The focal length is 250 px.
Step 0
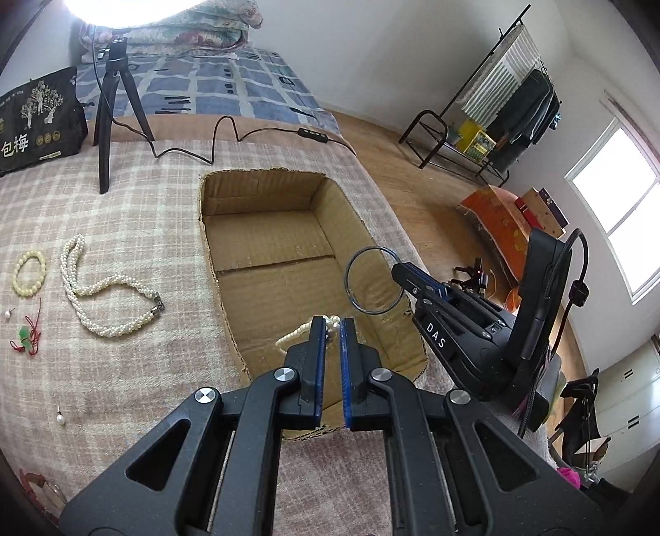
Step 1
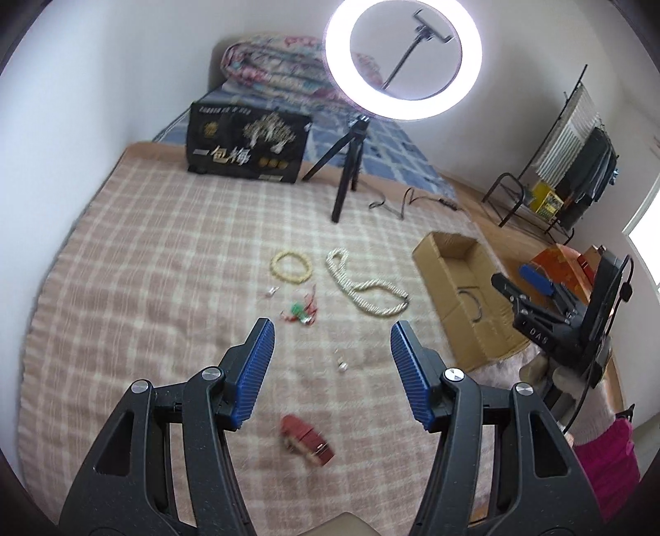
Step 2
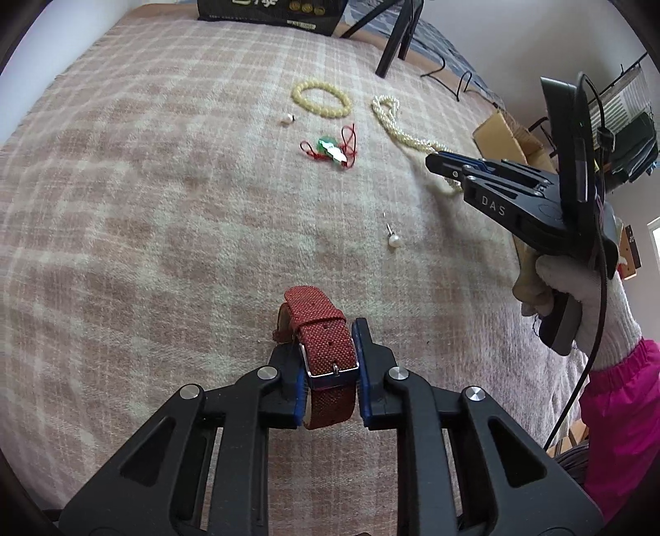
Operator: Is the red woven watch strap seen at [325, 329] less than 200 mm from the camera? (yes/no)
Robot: yes
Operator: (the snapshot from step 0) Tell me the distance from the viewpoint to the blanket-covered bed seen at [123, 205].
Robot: The depth is 224 mm.
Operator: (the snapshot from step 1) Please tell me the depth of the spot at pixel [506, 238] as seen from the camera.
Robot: Estimated at 1572 mm.
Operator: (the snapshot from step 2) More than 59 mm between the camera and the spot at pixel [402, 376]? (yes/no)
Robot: yes
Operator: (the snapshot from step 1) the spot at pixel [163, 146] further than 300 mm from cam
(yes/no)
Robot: yes
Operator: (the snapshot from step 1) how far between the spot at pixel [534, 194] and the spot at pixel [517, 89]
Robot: ~918 mm
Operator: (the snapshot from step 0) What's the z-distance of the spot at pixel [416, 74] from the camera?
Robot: The camera is 1425 mm from the spot at pixel [416, 74].
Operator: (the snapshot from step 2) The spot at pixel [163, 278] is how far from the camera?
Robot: The depth is 120 mm.
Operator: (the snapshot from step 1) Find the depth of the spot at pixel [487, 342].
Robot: 381 mm, roughly.
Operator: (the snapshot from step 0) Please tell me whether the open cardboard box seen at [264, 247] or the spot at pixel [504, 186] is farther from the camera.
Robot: The spot at pixel [504, 186] lies farther out.
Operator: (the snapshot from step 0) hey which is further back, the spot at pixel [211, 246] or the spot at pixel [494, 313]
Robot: That's the spot at pixel [211, 246].
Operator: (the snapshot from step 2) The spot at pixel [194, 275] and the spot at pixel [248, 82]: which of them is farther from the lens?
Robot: My answer is the spot at pixel [248, 82].
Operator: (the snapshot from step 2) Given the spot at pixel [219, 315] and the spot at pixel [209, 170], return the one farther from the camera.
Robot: The spot at pixel [209, 170], it's more distant.
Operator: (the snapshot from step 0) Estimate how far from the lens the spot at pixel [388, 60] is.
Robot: The depth is 1297 mm.
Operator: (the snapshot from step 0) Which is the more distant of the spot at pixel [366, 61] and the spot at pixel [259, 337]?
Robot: The spot at pixel [366, 61] is the farther one.
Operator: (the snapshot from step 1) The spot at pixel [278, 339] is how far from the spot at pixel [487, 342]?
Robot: About 364 mm apart.
